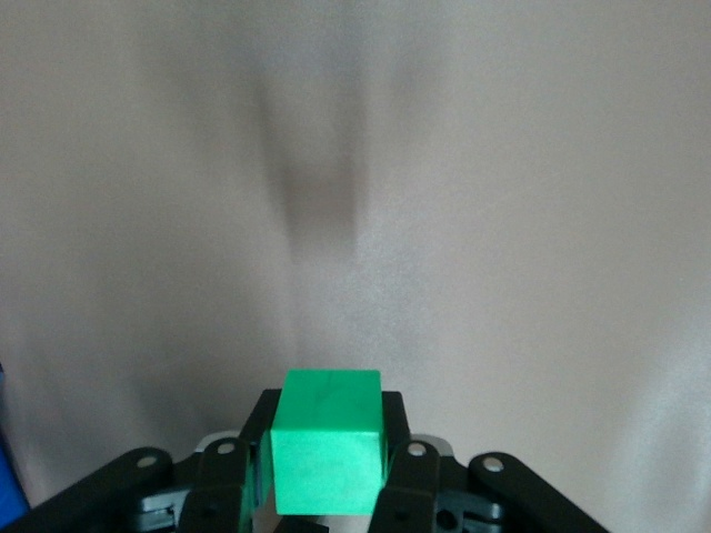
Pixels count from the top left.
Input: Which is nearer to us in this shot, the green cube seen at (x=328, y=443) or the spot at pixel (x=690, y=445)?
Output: The green cube seen at (x=328, y=443)
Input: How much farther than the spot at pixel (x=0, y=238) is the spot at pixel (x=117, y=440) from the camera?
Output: 0.065 meters
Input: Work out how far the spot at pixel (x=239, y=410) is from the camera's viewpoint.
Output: 0.295 meters
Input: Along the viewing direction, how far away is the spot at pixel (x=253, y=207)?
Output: 0.235 meters
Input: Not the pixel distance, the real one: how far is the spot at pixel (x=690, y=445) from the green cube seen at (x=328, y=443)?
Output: 0.318 meters
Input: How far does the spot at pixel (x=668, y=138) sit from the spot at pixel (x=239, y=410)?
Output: 0.302 meters
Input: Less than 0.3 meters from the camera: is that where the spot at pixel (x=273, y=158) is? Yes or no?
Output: Yes
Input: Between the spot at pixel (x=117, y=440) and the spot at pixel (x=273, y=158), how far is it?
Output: 0.236 meters
